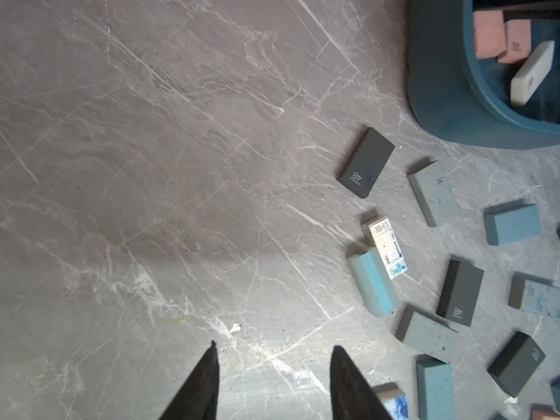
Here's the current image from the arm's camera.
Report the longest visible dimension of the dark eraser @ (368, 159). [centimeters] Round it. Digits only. 5
